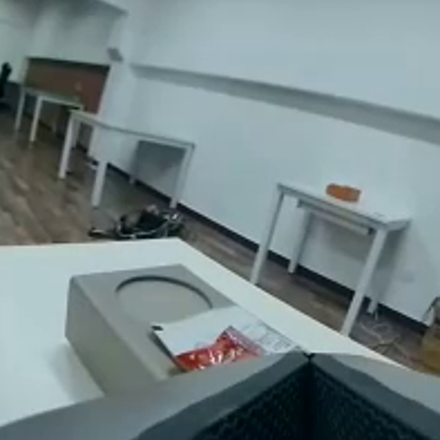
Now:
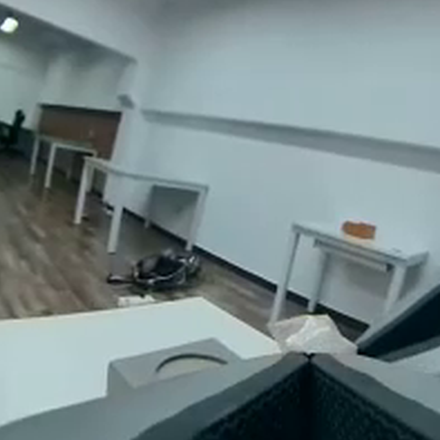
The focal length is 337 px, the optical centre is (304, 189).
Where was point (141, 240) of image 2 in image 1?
[126, 196]
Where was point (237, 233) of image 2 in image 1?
[222, 191]
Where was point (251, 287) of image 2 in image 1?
[233, 245]
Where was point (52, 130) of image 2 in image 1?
[38, 83]
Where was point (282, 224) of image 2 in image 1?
[267, 184]
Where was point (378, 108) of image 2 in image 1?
[371, 72]
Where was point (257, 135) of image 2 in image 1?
[247, 93]
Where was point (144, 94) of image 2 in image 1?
[133, 48]
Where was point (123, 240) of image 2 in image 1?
[107, 195]
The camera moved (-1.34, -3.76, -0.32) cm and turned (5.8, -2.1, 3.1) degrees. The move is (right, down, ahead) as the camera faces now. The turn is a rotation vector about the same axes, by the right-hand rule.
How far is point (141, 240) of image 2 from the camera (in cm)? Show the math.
Match in image 1: (126, 196)
Lens distortion: too large to triangulate
Estimated depth: about 328.4 cm
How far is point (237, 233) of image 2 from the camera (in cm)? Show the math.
Match in image 1: (222, 191)
Lens distortion: small
Without the rotation = (222, 191) rotated by (-5.8, 2.1, -3.1) degrees = (236, 229)
Disparity in y = 229 - 233 = -4 px, too small to triangulate
Estimated depth: about 312.9 cm
